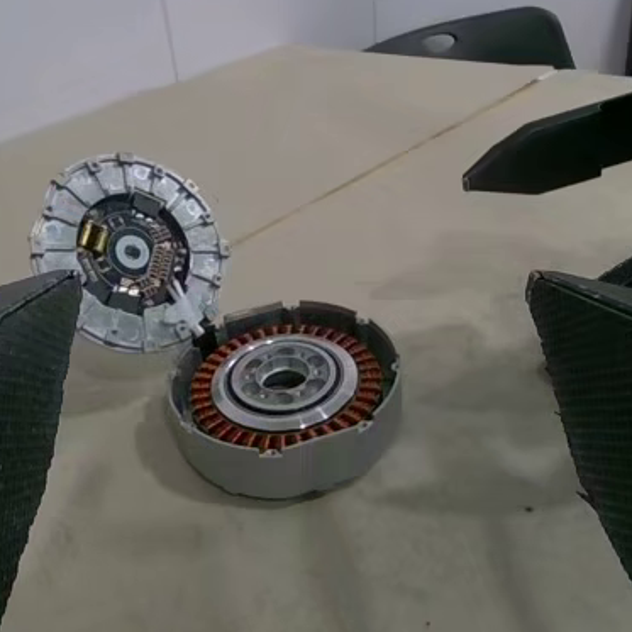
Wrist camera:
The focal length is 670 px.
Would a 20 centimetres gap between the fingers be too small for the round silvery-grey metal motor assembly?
no
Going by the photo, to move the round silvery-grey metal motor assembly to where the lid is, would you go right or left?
left
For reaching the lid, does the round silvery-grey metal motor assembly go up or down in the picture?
up
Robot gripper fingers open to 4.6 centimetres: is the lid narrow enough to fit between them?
no
